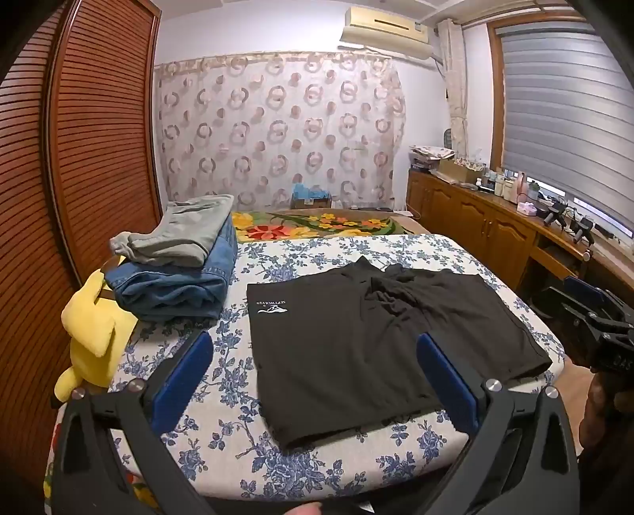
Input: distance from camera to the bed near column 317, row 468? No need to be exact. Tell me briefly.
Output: About 6 inches.
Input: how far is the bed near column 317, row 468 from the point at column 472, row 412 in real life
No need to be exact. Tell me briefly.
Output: Around 7 inches.
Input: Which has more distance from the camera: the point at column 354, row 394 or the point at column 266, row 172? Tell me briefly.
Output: It would be the point at column 266, row 172.
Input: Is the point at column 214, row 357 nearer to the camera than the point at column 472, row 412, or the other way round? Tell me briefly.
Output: The point at column 472, row 412 sits closer.
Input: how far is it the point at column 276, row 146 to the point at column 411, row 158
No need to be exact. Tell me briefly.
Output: About 51 inches apart.
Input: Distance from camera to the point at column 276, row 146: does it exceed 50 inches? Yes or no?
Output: Yes
